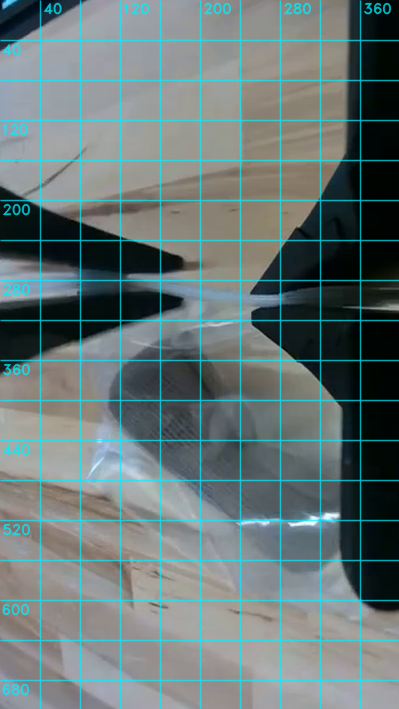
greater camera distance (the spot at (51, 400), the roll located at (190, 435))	spot at (51, 400)
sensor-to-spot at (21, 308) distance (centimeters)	9.5
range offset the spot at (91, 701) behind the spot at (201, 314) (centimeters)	10.3
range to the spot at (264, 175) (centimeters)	16.1
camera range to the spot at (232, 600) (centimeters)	20.3
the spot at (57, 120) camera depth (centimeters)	21.4
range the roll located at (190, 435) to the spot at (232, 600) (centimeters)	9.9
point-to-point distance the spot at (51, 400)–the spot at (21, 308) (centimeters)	17.3
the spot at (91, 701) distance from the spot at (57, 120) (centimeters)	40.7
